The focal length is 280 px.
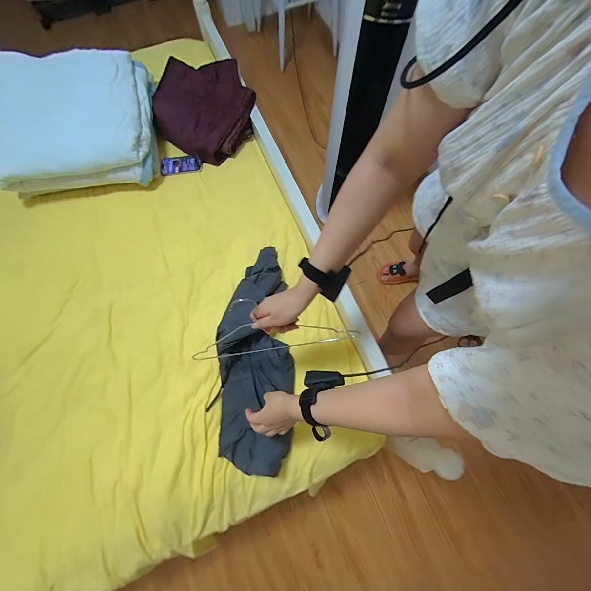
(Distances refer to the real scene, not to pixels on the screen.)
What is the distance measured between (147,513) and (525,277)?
0.872m

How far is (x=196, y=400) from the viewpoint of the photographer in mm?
758

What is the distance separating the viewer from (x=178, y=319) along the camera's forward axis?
32.94 inches

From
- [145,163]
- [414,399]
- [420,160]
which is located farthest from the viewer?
[145,163]

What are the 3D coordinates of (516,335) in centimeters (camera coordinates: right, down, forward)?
(20.7, 3.8, 26.2)

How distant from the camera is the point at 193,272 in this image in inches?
35.01

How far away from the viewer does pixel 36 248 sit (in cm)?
91.6

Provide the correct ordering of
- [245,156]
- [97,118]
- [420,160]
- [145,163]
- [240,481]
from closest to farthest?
[420,160]
[240,481]
[145,163]
[245,156]
[97,118]

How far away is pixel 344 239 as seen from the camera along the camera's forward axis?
426 millimetres

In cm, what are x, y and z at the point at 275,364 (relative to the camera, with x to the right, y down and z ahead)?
(-5.5, 18.7, 75.5)

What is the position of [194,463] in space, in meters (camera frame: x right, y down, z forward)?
(-0.250, 0.420, 0.701)

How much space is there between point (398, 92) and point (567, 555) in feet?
7.304

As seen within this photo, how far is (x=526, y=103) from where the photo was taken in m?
0.203

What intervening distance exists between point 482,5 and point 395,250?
1.323m

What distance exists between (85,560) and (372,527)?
1058 millimetres

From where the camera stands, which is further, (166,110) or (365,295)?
(365,295)

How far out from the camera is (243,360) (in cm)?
75.0

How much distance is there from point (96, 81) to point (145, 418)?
1218 mm

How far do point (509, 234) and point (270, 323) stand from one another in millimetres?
365

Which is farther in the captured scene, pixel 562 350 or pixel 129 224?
pixel 129 224

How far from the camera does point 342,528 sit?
47.31 inches

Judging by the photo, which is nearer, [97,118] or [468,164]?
[468,164]

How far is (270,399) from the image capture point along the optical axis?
1.835 ft
